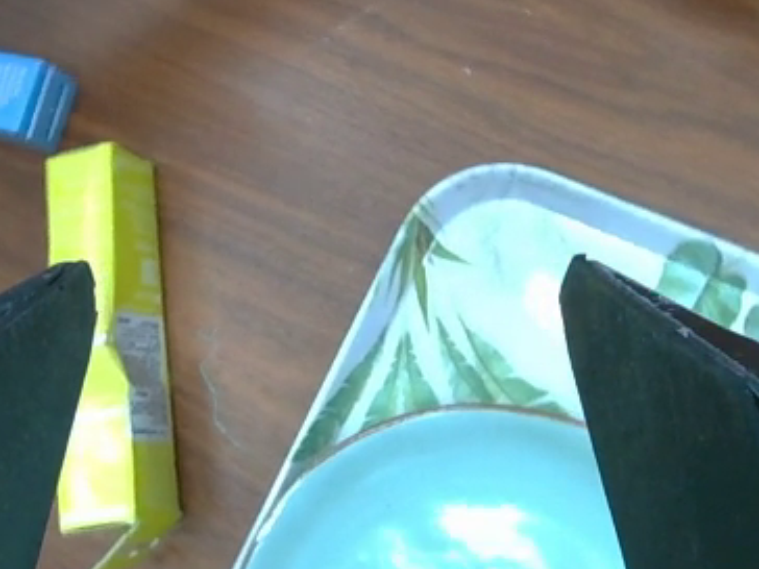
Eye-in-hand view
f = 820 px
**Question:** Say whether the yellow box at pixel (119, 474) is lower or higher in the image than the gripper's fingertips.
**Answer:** lower

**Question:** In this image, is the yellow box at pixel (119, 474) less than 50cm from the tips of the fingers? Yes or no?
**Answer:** yes

